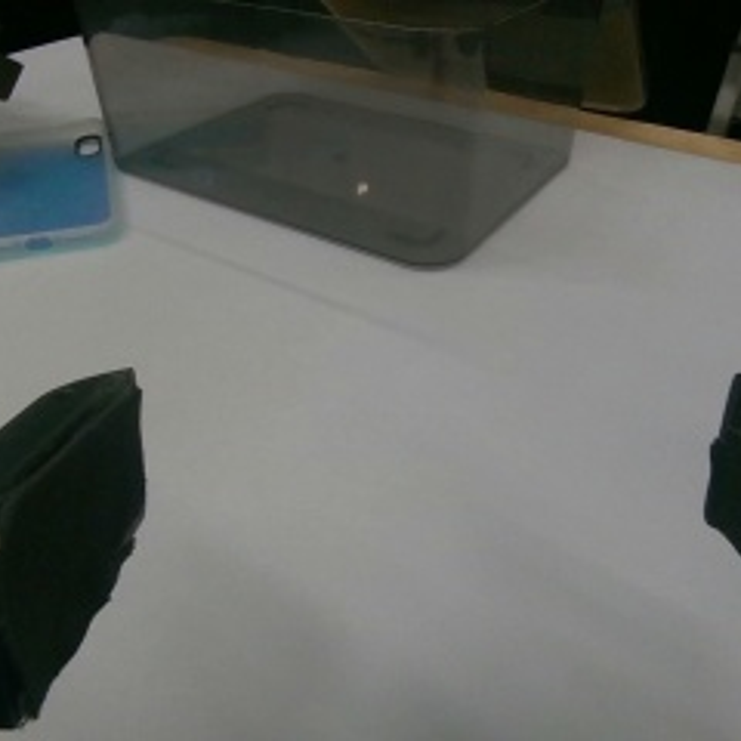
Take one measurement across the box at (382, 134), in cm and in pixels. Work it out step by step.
Real size ≈ 24.5 cm
Edge pixels: (112, 134), (569, 134)
Size in the image = 569 - 112 = 457 px
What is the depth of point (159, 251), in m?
0.315
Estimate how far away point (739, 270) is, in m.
0.297
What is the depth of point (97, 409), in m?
0.080
